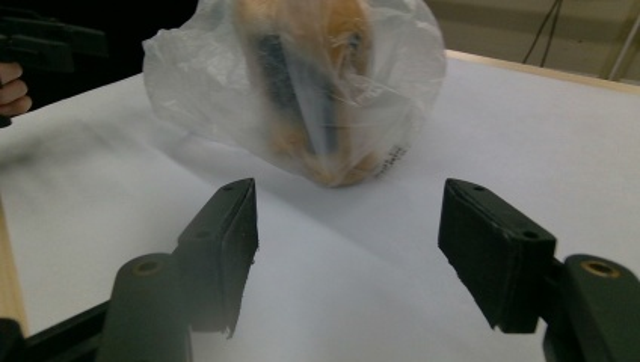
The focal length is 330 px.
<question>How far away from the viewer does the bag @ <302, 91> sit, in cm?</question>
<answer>In this image, the depth of the bag @ <302, 91> is roughly 22.2cm.</answer>
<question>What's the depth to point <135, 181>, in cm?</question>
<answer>From where the picture was taken, point <135, 181> is about 31.2cm away.</answer>
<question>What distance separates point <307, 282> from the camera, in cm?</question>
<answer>The estimated depth of point <307, 282> from the camera is 20.7cm.</answer>
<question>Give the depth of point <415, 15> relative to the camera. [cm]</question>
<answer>From where the picture was taken, point <415, 15> is about 21.0cm away.</answer>
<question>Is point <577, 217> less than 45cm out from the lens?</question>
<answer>Yes</answer>
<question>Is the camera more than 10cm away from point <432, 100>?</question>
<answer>Yes</answer>
